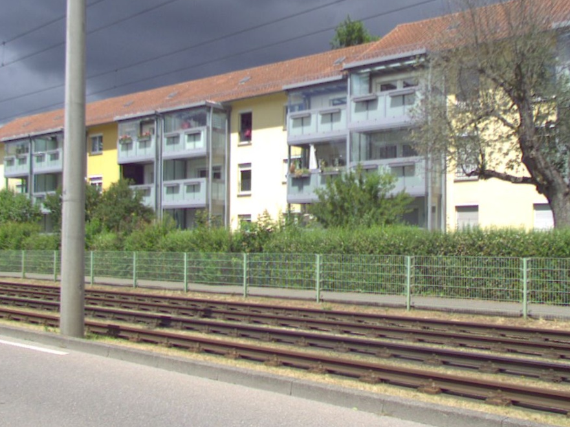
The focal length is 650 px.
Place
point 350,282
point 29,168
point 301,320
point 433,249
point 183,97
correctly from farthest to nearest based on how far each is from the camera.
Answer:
1. point 29,168
2. point 183,97
3. point 350,282
4. point 433,249
5. point 301,320

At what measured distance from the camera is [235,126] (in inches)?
1342

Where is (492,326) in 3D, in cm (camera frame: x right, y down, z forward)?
(358, 191, 1116)

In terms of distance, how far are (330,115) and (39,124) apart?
97.0 feet

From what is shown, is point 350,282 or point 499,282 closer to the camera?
point 499,282

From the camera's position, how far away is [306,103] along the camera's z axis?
102ft

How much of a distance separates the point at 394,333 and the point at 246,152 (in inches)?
934

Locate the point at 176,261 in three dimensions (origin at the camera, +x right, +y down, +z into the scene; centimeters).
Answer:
(-380, 165, 2264)

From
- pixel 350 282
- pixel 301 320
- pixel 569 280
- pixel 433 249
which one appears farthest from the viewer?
pixel 350 282

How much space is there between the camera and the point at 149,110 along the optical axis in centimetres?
3888

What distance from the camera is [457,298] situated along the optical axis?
15.7 m

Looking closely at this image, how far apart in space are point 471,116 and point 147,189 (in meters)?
22.2

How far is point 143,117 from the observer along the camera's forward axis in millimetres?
36033

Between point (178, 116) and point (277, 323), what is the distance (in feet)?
83.6

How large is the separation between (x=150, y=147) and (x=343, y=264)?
798 inches

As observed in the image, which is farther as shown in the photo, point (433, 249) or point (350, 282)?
point (350, 282)

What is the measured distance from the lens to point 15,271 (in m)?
30.8

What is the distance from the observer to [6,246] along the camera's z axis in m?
30.7

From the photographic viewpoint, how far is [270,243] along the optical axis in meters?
19.6

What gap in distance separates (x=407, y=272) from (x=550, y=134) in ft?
25.3

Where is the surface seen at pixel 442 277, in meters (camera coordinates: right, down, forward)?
(3.88, 1.54, 15.94)

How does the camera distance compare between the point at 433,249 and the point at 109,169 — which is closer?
the point at 433,249

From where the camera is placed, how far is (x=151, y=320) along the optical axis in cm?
1246
